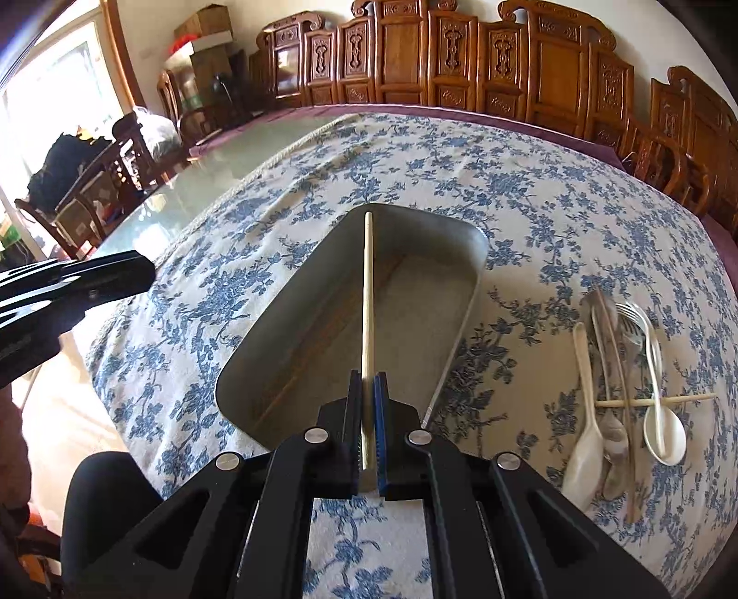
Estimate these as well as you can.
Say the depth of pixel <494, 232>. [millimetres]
281 millimetres

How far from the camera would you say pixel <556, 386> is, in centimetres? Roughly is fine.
18 centimetres

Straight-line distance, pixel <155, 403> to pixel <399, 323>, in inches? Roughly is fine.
9 inches

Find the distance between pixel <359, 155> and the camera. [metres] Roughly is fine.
0.44 metres

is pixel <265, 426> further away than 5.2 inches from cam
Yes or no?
Yes

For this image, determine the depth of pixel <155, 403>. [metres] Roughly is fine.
0.20 metres

